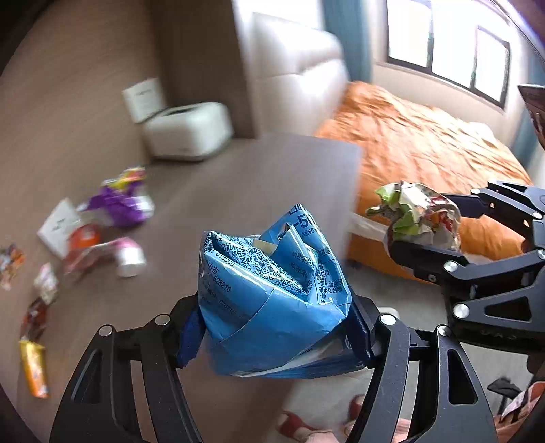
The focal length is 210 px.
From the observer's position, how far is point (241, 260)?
7.1 cm

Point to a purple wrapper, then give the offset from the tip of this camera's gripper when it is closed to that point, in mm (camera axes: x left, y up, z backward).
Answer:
(119, 201), offset (208, 71, -98)

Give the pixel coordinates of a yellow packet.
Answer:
(34, 367)

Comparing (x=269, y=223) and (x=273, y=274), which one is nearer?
(x=273, y=274)

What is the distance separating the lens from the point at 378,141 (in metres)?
0.865

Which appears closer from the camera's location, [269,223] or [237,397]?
[237,397]

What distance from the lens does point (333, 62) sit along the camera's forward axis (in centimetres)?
108.5

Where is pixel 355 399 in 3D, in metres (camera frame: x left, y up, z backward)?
(-0.355, -0.728, -0.618)

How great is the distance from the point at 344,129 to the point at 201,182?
92.4cm

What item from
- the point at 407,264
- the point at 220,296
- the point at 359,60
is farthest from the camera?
the point at 359,60

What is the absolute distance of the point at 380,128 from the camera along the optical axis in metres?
0.964

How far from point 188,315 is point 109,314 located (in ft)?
0.697

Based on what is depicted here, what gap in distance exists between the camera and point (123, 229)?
0.913ft

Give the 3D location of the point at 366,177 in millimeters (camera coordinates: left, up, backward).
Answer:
(-346, 186, -699)

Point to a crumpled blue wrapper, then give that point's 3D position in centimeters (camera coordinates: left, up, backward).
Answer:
[268,292], at (0.1, -2.0, -6.2)

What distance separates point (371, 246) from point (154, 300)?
30.87 inches

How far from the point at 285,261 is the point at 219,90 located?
0.406 m

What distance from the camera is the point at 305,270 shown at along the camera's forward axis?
7.7 centimetres

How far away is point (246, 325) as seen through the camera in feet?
0.213

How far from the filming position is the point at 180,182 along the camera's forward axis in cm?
33.8

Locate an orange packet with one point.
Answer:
(81, 234)
